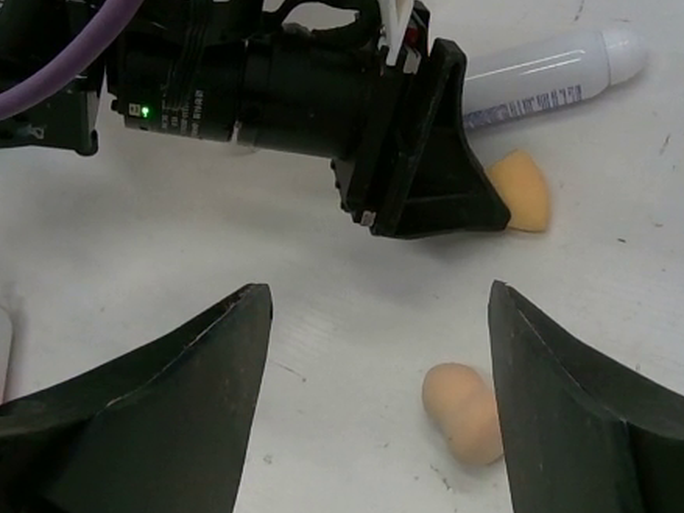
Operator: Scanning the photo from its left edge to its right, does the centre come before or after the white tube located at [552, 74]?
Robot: before
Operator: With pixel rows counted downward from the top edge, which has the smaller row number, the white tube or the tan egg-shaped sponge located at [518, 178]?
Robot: the white tube
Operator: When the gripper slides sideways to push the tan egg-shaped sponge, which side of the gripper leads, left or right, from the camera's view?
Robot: right
